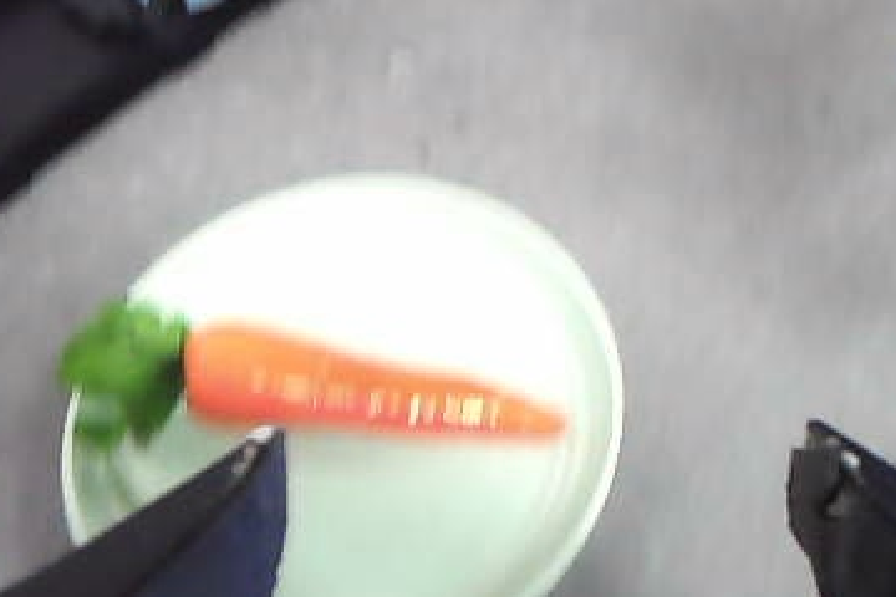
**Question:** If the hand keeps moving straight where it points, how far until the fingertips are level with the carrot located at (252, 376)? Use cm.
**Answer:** 26.4 cm

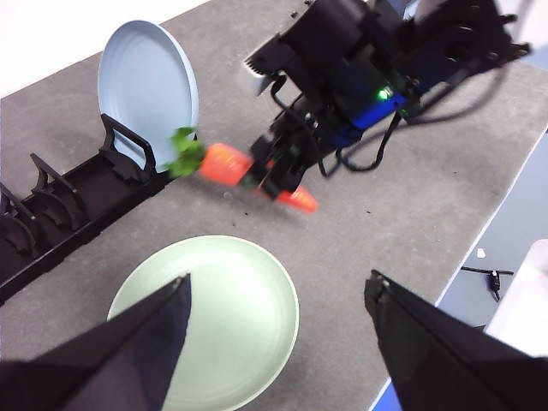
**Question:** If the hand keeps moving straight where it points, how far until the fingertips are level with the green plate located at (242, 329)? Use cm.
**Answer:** 23.6 cm

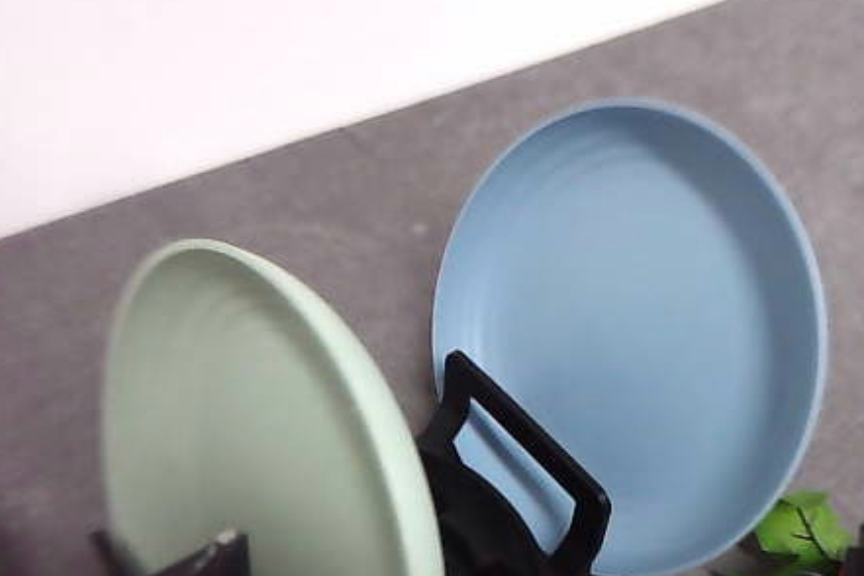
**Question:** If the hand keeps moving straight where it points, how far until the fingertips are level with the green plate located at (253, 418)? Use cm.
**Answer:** 16.0 cm

